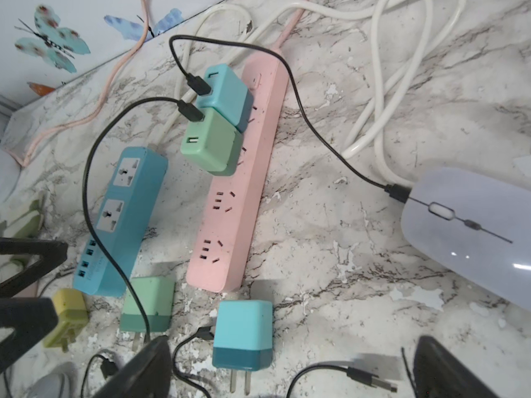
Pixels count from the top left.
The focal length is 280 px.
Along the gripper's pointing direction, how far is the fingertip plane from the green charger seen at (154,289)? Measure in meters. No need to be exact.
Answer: 0.13 m
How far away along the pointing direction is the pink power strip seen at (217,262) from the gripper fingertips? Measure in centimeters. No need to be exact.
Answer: 12 cm
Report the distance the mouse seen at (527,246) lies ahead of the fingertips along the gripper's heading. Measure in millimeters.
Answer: 63 mm
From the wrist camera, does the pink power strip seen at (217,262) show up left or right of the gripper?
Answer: Left
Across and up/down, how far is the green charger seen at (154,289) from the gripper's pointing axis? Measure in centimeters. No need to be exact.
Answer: Left: 12 cm, down: 10 cm
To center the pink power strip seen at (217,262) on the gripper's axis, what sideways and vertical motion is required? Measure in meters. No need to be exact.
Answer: Left: 0.06 m, down: 0.06 m
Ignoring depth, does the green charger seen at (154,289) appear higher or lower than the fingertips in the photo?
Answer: Higher
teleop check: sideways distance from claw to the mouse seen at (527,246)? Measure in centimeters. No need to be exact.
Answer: Right: 13 cm
